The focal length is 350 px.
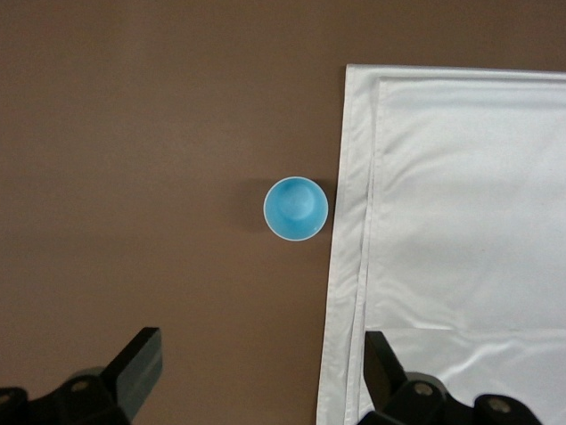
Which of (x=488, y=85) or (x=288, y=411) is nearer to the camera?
(x=488, y=85)

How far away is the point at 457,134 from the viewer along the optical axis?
0.470 meters

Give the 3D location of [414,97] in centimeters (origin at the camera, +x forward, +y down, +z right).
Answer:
(46.5, -15.5, 17.8)

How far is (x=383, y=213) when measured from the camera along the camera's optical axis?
0.488m

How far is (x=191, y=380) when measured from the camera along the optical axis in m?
0.533

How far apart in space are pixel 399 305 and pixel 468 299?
0.100 meters

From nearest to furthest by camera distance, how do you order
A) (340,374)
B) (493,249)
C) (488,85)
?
(488,85) → (493,249) → (340,374)

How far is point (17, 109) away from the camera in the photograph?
49.1 cm

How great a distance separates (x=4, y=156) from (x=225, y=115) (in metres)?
0.328

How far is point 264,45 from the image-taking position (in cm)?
46.8

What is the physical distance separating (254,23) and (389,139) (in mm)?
241

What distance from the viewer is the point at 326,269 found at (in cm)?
50.4

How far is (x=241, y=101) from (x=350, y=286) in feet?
1.006

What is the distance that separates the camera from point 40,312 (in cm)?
52.8

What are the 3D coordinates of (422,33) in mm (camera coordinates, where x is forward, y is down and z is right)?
(457, -238, 185)

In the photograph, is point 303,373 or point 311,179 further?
point 303,373

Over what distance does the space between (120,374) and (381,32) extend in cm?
49.0

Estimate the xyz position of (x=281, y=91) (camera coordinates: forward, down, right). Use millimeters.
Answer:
(475, -166, -2)

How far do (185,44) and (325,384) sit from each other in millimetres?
535

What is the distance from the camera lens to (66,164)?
1.636 feet

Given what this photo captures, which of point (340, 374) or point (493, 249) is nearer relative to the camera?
point (493, 249)

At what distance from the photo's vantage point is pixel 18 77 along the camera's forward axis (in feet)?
1.594

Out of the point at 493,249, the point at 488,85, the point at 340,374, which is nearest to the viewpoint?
the point at 488,85
